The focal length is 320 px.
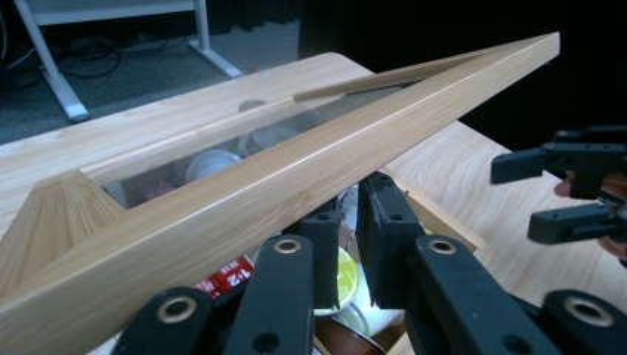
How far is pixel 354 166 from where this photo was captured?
9.1 cm

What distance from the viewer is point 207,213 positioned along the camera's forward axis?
6.8 cm

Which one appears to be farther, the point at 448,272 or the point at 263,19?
the point at 263,19

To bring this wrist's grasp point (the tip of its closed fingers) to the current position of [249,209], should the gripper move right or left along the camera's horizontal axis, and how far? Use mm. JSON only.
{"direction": "left", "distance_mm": 24}

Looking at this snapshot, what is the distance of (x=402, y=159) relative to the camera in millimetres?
421

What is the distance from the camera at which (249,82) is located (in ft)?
1.648

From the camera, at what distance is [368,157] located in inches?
3.68

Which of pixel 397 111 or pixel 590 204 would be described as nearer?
pixel 397 111

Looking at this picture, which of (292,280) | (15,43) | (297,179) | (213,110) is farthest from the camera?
(15,43)

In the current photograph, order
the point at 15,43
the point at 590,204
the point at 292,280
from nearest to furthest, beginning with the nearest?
1. the point at 292,280
2. the point at 590,204
3. the point at 15,43

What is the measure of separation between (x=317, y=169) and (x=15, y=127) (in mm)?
1659

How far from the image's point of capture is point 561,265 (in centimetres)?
33.3

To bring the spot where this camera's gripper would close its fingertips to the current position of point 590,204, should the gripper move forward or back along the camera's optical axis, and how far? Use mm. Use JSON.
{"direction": "forward", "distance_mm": 79}

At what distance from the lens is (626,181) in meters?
0.233

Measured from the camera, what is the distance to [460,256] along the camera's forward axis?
65 mm

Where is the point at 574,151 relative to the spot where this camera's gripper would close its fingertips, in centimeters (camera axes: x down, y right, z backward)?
(-2.7, 18.2, -12.1)

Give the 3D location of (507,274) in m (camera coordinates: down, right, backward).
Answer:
(0.096, 0.192, -0.316)

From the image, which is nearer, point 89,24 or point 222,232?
point 222,232

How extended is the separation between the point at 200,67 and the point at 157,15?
1.712 ft

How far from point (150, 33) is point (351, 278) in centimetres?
221.9

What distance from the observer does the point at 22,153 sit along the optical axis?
0.336 meters

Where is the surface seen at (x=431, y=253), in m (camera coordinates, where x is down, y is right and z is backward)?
(0.016, 0.025, -0.067)

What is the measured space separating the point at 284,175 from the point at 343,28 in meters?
1.297

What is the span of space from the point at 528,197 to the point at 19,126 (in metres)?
1.683

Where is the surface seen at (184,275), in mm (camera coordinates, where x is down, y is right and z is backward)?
(21, -27, -68)

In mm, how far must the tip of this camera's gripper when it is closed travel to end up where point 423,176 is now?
317

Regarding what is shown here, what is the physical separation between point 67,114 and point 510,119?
1.637 meters
